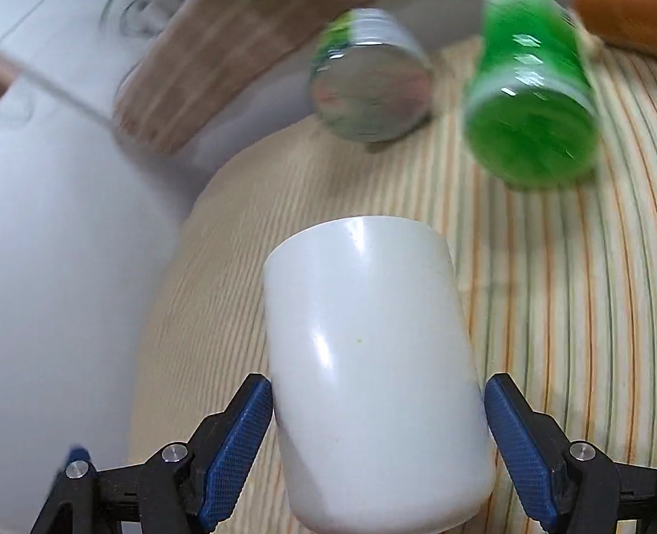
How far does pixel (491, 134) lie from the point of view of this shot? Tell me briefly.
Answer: The camera is separated from pixel (491, 134) by 143 millimetres.
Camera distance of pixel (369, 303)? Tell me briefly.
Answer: The estimated depth of pixel (369, 303) from the camera is 102 millimetres.
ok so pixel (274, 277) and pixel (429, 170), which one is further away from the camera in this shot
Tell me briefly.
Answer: Depth comparison of pixel (274, 277) and pixel (429, 170): the farther is pixel (429, 170).
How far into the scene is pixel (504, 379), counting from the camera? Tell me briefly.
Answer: Relative to the camera, pixel (504, 379) sits at a depth of 98 millimetres.
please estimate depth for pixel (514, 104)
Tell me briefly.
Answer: From the lens, pixel (514, 104) is about 124 millimetres away.
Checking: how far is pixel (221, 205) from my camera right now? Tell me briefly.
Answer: Seen from the camera, pixel (221, 205) lies at a depth of 437 millimetres.
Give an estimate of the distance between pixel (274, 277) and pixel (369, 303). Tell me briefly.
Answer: Going straight from pixel (274, 277) to pixel (369, 303) covers 36 millimetres.
